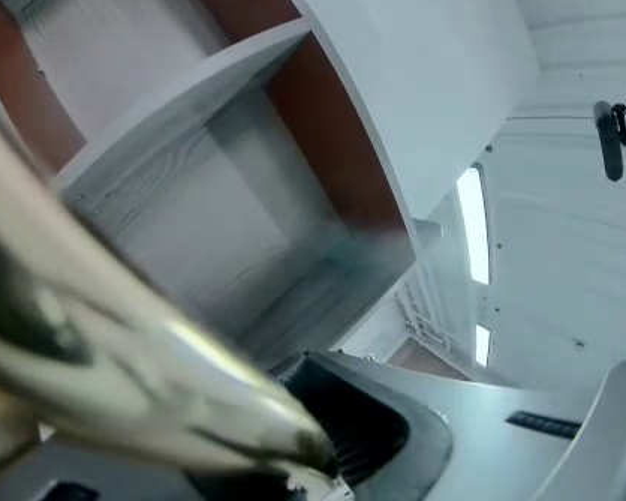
estimated depth of the spot at (261, 315): 33.5 cm
more distant of the spot at (424, 246) / the spot at (246, 53): the spot at (424, 246)
the spot at (334, 222) z-depth: 34.0 cm
the spot at (285, 222) to the spot at (246, 53) dist: 21.1 cm
the spot at (333, 218) distance to camera: 33.7 cm
range to the spot at (285, 222): 30.4 cm
the spot at (244, 308) depth: 32.2 cm
